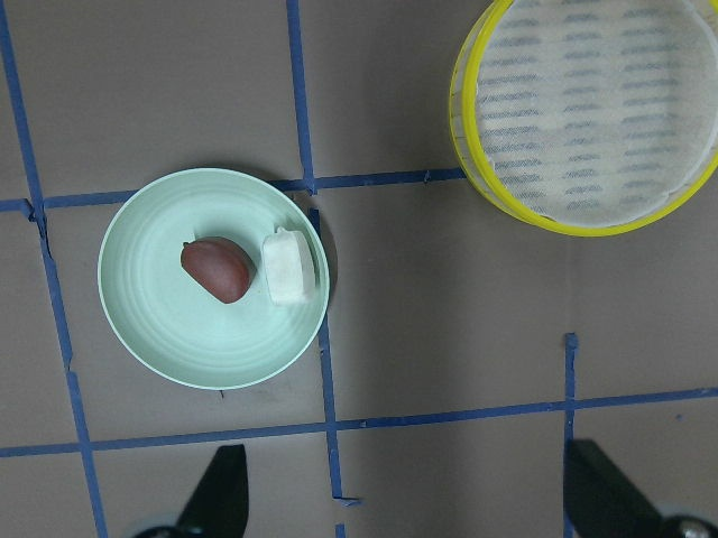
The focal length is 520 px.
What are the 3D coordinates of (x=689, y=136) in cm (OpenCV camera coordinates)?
(27.5, -11.4, 43.6)

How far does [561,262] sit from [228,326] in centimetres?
31.8

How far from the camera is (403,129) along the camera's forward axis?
460 millimetres

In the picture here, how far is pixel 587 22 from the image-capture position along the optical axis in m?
0.421

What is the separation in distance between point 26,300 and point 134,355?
11.8 cm

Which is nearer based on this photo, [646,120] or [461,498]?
[646,120]

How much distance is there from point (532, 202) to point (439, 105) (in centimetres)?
11.7

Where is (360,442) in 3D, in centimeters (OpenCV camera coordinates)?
(-0.1, 17.1, 52.1)

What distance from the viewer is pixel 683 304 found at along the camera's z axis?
507 mm

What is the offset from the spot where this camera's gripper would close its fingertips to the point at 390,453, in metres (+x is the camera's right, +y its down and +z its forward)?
(0.017, 0.127, 0.365)

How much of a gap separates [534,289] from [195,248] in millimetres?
311

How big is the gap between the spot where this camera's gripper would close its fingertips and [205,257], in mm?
313

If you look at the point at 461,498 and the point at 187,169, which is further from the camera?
the point at 461,498

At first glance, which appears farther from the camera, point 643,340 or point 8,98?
point 643,340

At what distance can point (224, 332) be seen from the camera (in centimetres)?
48.3

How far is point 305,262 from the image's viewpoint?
439mm

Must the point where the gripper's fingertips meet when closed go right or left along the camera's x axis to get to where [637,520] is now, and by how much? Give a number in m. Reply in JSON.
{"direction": "right", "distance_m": 0.046}

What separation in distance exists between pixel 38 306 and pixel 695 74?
60.8 centimetres

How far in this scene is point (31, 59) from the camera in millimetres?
435

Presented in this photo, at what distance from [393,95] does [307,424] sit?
0.321 m

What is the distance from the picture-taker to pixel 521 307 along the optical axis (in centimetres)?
49.9

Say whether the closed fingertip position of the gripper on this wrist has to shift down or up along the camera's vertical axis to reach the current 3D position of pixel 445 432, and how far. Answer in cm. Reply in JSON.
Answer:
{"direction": "down", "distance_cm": 10.4}

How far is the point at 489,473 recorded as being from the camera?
535 millimetres

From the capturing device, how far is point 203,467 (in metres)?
0.519

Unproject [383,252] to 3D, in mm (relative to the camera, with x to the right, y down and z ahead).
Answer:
(20, -17, 482)
